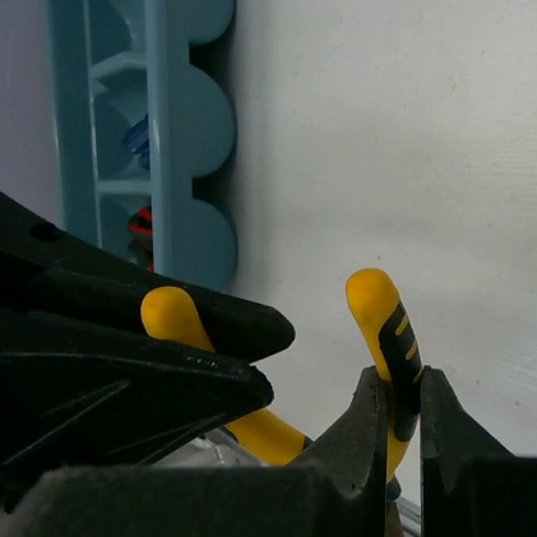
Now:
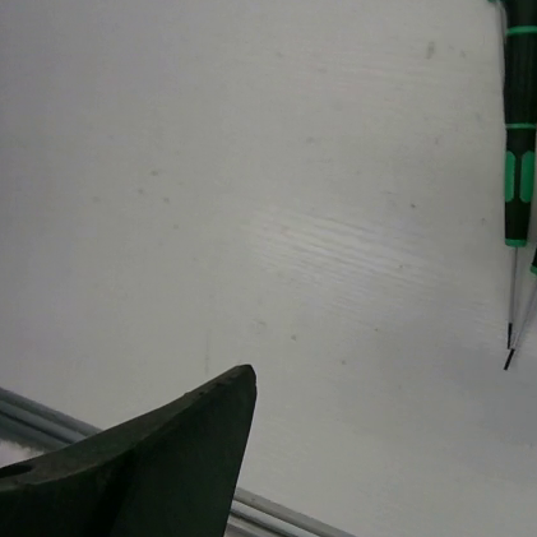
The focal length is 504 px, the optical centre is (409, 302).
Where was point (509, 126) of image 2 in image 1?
out of view
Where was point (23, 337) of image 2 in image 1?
[282, 382]
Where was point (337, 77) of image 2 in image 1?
[509, 177]
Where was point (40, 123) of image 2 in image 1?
[306, 229]
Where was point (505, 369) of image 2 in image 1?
out of view
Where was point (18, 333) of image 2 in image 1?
[279, 379]
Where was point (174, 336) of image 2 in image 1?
hidden
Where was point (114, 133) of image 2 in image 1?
[352, 231]
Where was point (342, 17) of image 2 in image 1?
[512, 134]
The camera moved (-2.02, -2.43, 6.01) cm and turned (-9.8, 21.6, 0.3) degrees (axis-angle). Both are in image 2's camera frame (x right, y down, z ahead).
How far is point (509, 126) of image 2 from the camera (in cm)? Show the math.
In image 1: out of view, so can't triangulate
Depth ≈ 20.4 cm
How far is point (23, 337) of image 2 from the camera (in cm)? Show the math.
In image 1: (282, 382)
Lens distortion: too large to triangulate
Depth ≈ 35.3 cm
